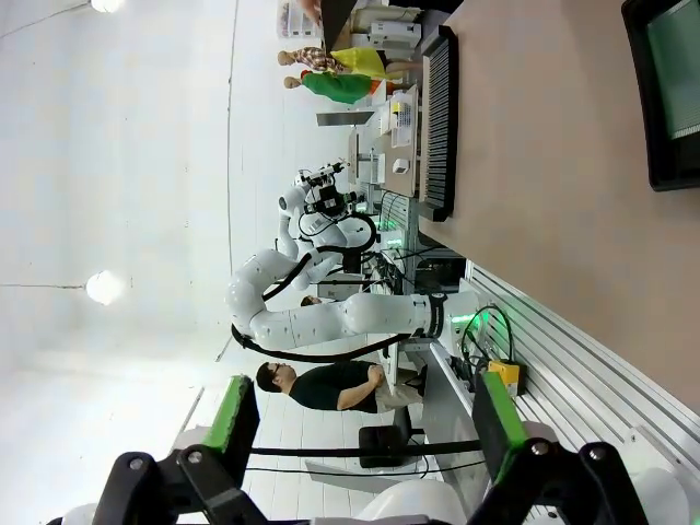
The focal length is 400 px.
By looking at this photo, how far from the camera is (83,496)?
7.658ft

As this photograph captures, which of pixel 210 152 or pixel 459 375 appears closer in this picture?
pixel 459 375

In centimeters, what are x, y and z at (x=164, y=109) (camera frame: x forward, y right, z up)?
(467.2, -256.9, 221.3)

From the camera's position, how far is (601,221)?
0.382 meters

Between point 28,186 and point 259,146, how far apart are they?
350.6 cm

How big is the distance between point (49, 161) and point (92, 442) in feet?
13.417

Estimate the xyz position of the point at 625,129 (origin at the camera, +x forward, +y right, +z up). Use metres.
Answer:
(0.325, 0.289, 0.149)

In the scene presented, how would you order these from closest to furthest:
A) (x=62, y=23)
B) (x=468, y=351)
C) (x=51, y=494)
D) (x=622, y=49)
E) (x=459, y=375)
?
1. (x=622, y=49)
2. (x=468, y=351)
3. (x=459, y=375)
4. (x=51, y=494)
5. (x=62, y=23)

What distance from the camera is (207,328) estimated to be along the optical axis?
18.848 feet

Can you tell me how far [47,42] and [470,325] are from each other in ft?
21.980

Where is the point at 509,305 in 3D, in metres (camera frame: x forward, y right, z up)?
(0.923, 0.392, -0.086)

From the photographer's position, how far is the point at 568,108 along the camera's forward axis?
0.428 metres

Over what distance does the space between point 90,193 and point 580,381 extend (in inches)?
242.26

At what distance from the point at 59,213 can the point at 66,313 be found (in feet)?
5.116

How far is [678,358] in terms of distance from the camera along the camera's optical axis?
257mm

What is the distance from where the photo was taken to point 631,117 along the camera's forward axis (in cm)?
31.1

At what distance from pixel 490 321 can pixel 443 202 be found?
35.0 centimetres

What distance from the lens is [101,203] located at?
4913 mm

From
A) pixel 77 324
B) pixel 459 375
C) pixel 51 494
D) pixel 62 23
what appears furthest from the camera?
pixel 77 324

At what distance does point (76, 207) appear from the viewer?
4.840 metres

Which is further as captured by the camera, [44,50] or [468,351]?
[44,50]

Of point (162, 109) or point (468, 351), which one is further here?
point (162, 109)

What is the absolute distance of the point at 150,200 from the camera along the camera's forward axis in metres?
5.047
